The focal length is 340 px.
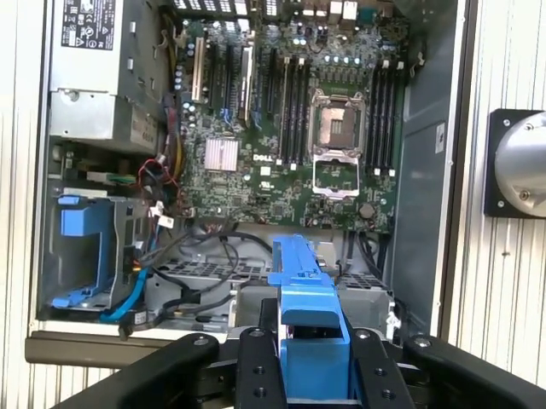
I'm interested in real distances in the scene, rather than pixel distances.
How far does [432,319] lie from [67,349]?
0.36 meters

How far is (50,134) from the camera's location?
32.4cm

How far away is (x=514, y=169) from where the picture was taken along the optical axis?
1.513 ft

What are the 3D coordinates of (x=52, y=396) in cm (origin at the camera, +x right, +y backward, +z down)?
(-33.6, -50.0, 28.7)

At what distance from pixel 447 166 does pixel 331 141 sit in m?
0.18

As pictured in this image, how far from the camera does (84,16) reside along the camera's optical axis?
0.32 meters

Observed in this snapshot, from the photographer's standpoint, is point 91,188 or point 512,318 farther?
point 512,318

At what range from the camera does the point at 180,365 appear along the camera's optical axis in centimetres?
8.9

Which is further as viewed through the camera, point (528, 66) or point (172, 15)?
point (528, 66)

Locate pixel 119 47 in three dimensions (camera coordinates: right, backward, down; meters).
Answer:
(-0.151, -0.321, -0.155)

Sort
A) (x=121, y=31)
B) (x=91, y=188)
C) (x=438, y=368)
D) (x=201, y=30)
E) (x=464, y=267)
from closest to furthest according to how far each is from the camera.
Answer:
(x=438, y=368) < (x=121, y=31) < (x=91, y=188) < (x=201, y=30) < (x=464, y=267)

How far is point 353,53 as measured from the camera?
0.47 metres

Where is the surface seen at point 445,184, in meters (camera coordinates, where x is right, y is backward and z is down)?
(0.168, -0.327, -0.022)

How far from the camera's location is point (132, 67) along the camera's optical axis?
13.78 inches

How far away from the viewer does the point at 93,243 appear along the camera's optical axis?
0.42 m

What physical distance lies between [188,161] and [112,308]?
21.8 centimetres

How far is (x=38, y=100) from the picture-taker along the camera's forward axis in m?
0.32

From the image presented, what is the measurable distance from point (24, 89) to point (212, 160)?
30.4 centimetres

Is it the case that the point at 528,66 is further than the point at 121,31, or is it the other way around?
the point at 528,66

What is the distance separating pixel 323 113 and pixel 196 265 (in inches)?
10.83

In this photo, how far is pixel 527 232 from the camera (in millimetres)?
501

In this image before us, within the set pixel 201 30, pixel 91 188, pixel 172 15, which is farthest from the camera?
pixel 201 30

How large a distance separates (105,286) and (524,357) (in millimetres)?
603
